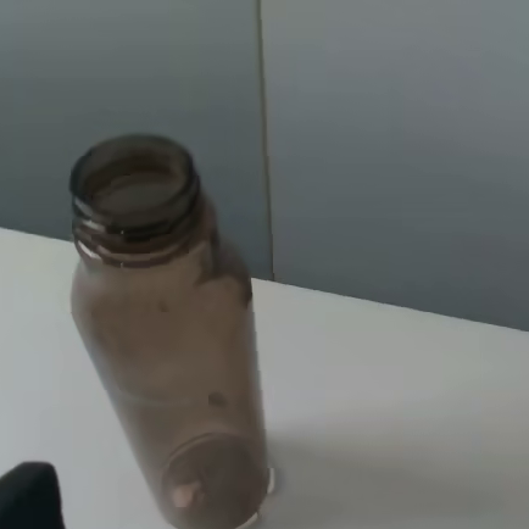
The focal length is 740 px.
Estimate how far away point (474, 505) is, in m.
0.41
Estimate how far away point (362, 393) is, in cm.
46.0
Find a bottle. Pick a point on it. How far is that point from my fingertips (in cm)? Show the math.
Where the fingertips would meet: at (343, 479), depth ≈ 12.0 cm
Bottle: at (161, 295), depth ≈ 25.9 cm
Forward = object depth - fingertip depth = 25.9 - 12.0 = 13.9 cm
Right of the fingertips ≈ -6.1 cm
Down from the fingertips ≈ -2.9 cm
Total distance = √(forward² + right² + down²) = √(13.9² + (-6.1)² + (-2.9)²) = 15.5 cm
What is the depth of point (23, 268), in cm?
51.5
